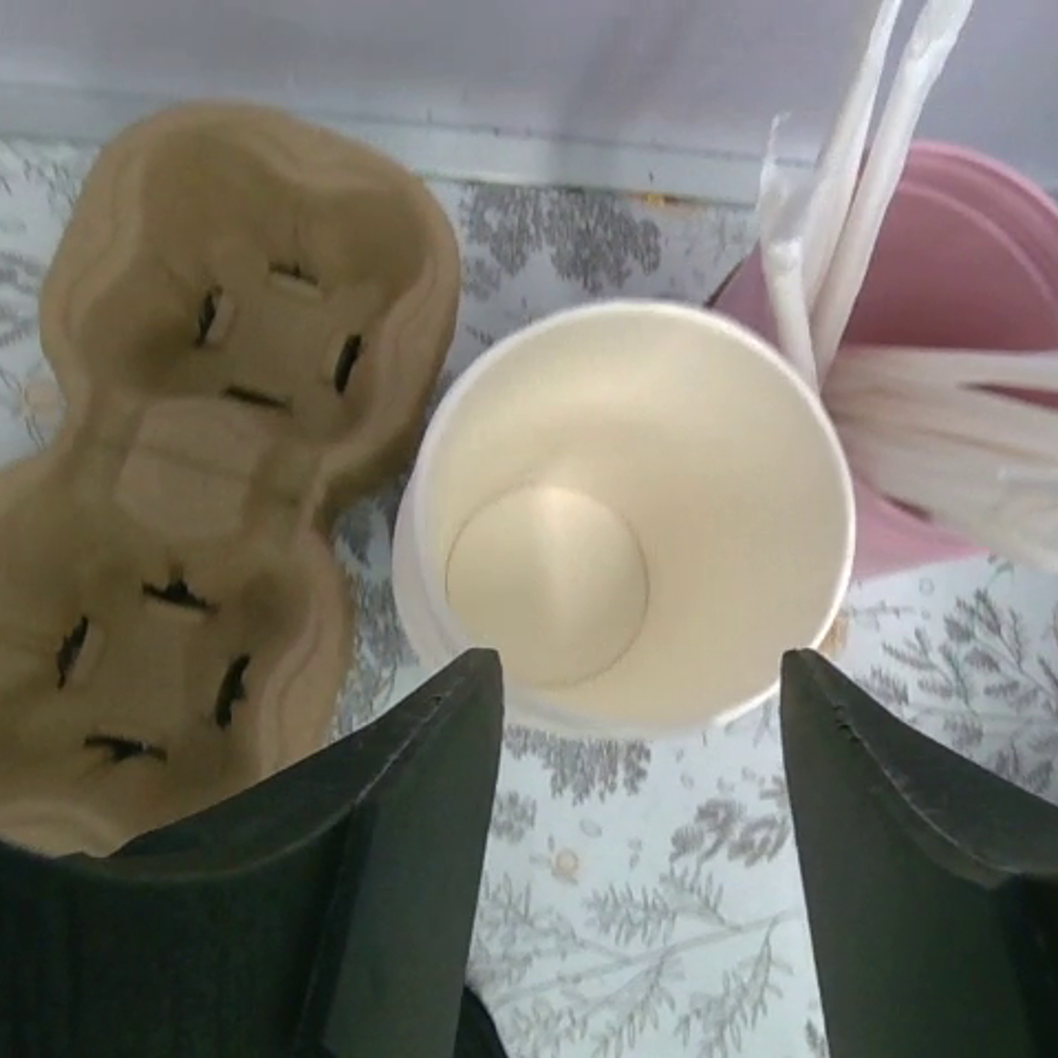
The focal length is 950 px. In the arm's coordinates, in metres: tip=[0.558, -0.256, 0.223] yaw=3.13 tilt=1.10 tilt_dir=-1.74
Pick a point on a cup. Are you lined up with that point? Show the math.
Cup: at (624, 519)
Spot straight below the gripper: (483, 702)
Gap right in the picture: about 0.024 m
Gap up in the picture: about 0.047 m
Picture right, in the arm's axes = (cos(yaw), sin(yaw)) = (cos(3.13), sin(3.13)) = (-1.000, 0.012)
Picture up, in the arm's axes = (-sin(yaw), cos(yaw)) = (-0.012, -1.000)
Move = gap right * picture right + gap up * picture up = 0.024 * (-1.000, 0.012) + 0.047 * (-0.012, -1.000) = (-0.025, -0.047) m
New position = tip + move = (0.558, -0.256) + (-0.025, -0.047) = (0.533, -0.303) m
Distance to move = sqrt((-0.025)^2 + (-0.047)^2) = 0.053 m
Lined up (within 0.02 m)? 0.053 >= 0.02, so no
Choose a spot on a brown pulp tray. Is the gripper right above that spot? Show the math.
Brown pulp tray: at (106, 671)
Spot straight below the gripper: (483, 702)
Gap right in the picture: about -0.115 m
Gap up in the picture: about 0.007 m
Picture right, in the arm's axes = (cos(yaw), sin(yaw)) = (cos(3.13), sin(3.13)) = (-1.000, 0.012)
Picture up, in the arm's axes = (-sin(yaw), cos(yaw)) = (-0.012, -1.000)
Move = gap right * picture right + gap up * picture up = -0.115 * (-1.000, 0.012) + 0.007 * (-0.012, -1.000) = (0.115, -0.008) m
New position = tip + move = (0.558, -0.256) + (0.115, -0.008) = (0.673, -0.264) m
Distance to move = sqrt(0.115^2 + (-0.008)^2) = 0.115 m
Lined up (within 0.02 m)? 0.115 >= 0.02, so no
